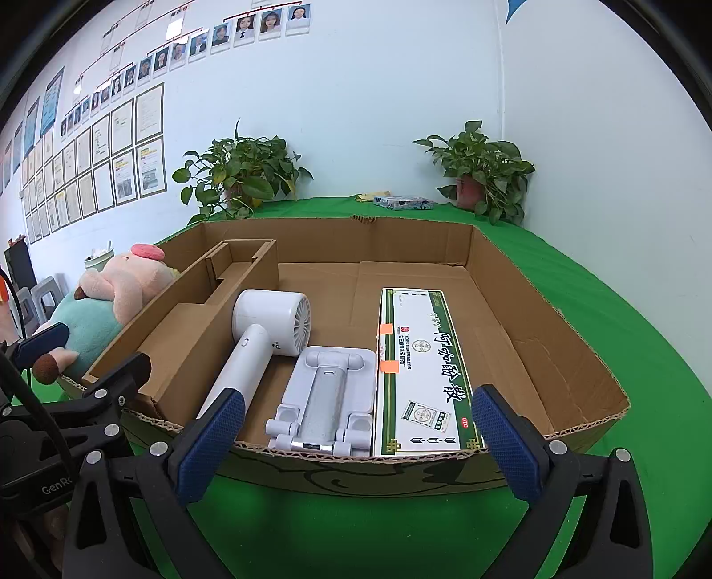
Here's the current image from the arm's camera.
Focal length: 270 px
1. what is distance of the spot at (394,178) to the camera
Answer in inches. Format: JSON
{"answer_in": 50.1}
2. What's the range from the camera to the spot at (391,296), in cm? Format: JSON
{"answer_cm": 26.4}
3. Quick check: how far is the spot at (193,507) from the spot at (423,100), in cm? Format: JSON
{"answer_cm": 152.4}
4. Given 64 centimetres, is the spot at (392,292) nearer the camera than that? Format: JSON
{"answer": true}
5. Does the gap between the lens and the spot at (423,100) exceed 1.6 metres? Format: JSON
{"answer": false}
